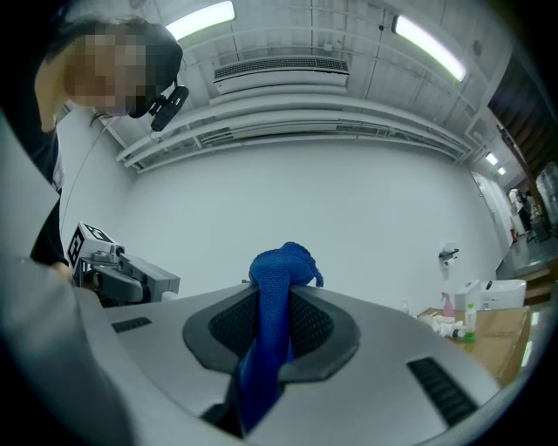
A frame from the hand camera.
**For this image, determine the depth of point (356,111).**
About 1.085 m

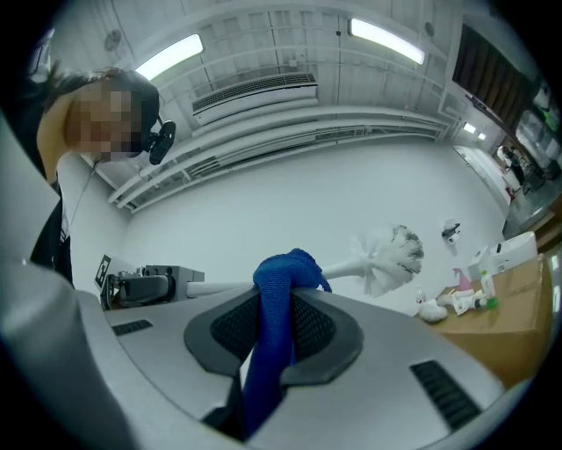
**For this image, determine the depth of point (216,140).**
About 1.222 m

